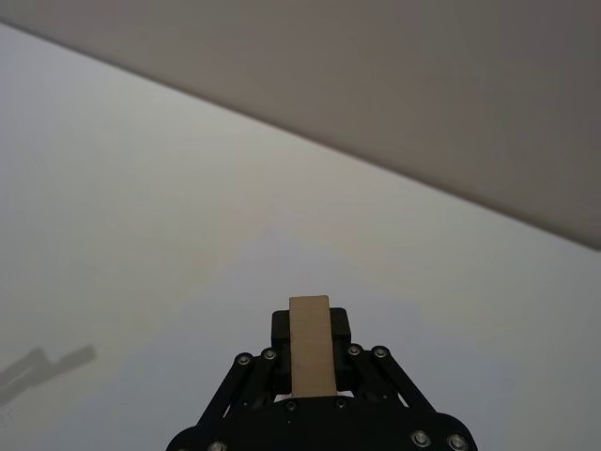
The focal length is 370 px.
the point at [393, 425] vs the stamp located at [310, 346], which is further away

the stamp located at [310, 346]

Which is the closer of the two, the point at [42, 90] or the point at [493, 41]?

the point at [493, 41]

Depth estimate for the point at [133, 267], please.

294 millimetres

